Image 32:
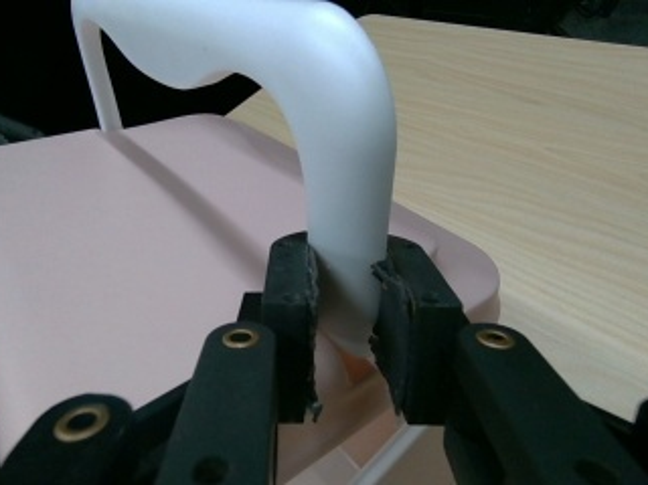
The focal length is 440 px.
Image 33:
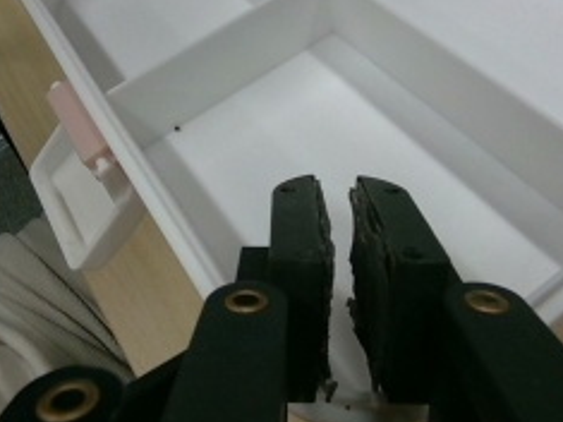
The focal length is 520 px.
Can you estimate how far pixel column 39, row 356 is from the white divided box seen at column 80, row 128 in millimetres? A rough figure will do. 187 mm
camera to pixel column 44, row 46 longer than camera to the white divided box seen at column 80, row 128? yep
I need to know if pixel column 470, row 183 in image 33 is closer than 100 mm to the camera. nope
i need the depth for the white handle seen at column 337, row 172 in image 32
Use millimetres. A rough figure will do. 84 mm
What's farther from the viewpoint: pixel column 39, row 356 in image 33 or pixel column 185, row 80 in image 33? pixel column 39, row 356 in image 33
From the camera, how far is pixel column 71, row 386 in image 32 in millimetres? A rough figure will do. 92 mm
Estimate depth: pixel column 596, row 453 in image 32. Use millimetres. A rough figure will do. 50 mm
